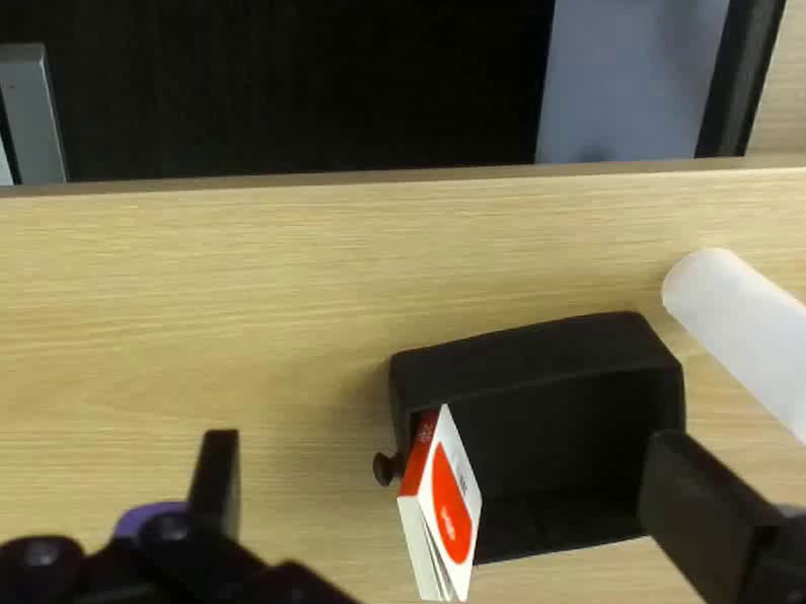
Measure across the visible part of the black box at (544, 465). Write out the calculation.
Real size ≈ 15.7 cm
Edges: (522, 328), (558, 550)
Size in pixels = √((558 - 522)² + (550 - 328)²) = 225 px
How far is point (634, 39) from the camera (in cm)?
82.4
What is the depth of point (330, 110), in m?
1.188
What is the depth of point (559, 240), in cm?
46.3
